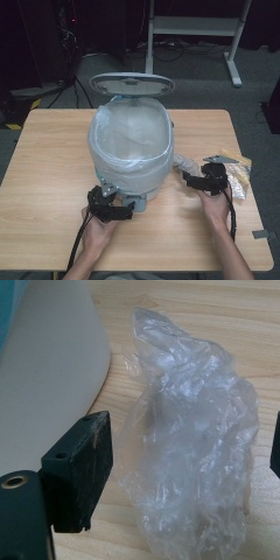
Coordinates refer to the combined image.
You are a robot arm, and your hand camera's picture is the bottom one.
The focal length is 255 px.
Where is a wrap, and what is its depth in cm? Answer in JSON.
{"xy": [193, 455], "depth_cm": 13.9}
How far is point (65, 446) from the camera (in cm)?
7.5
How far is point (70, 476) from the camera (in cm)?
6.8
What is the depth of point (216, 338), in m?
0.211
